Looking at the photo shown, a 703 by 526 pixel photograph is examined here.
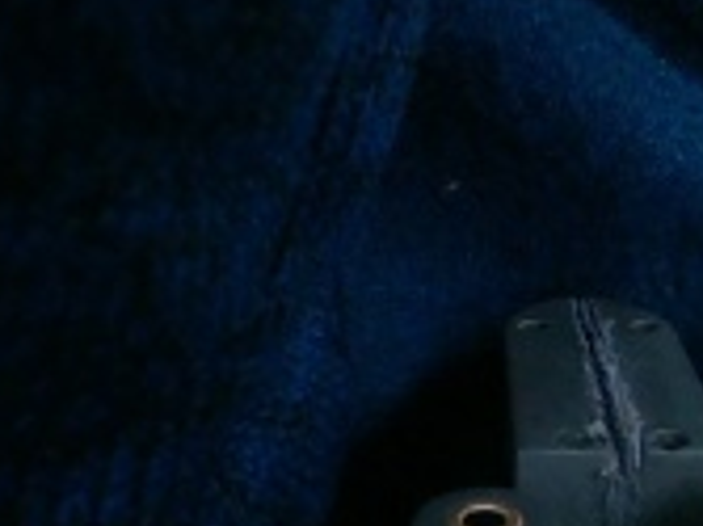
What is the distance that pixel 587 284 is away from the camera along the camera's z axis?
98mm

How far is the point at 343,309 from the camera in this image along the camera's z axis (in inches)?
3.75

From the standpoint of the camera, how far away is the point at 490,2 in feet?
0.325

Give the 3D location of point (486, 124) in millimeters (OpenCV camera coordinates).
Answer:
(15, -15, 97)

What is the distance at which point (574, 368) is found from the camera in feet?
0.270

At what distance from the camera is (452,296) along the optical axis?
0.098 metres

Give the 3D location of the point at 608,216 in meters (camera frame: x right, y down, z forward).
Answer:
(0.028, -0.005, 0.096)

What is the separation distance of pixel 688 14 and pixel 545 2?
0.017 metres

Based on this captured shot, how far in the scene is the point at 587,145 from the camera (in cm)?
9.5

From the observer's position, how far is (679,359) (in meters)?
0.082

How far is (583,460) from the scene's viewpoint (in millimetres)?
70

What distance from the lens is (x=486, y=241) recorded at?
0.099 m

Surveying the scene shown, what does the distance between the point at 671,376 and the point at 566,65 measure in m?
0.036

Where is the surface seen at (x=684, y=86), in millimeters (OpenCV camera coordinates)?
(38, -20, 100)
